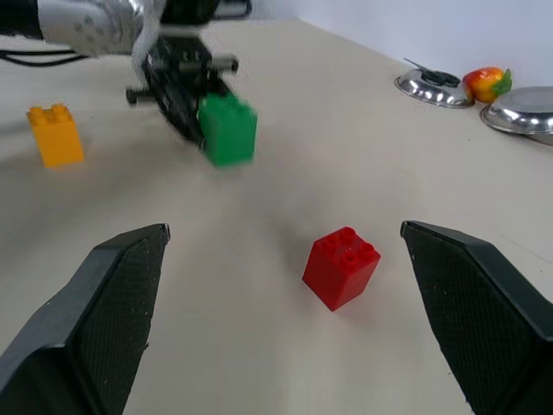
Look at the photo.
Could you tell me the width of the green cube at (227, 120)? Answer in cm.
A gripper closing on the green cube at (227, 120) needs an opening of about 3.8 cm.
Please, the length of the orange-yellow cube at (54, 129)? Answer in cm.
Based on the photo, the length of the orange-yellow cube at (54, 129) is estimated at 4.5 cm.
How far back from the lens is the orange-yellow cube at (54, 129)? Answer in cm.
In camera coordinates, the orange-yellow cube at (54, 129) has a depth of 26.9 cm.
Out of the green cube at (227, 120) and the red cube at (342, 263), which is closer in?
In the depth comparison of the green cube at (227, 120) and the red cube at (342, 263), the closer one is the red cube.
